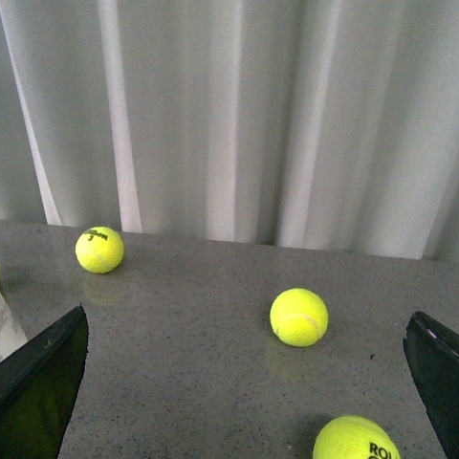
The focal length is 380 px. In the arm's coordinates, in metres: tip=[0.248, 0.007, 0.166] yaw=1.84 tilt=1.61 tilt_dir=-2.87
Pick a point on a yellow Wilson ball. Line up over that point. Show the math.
Yellow Wilson ball: at (349, 437)
Where the gripper would land: below the picture
Error right in the picture ≈ 0.098 m
Error up in the picture ≈ 0.111 m
Picture right, in the arm's axes = (cos(yaw), sin(yaw)) = (cos(1.84), sin(1.84)) = (-0.266, 0.964)
Picture up, in the arm's axes = (-sin(yaw), cos(yaw)) = (-0.964, -0.266)
Move = error right × picture right + error up × picture up = 0.098 × (-0.266, 0.964) + 0.111 × (-0.964, -0.266) = (-0.133, 0.065) m
Target = tip + move = (0.248, 0.007) + (-0.133, 0.065) = (0.115, 0.072) m
Distance to move = √((-0.133)² + 0.065²) = 0.148 m
Lined up before the move (within 0.02 m)? 0.148 ≥ 0.02, so no
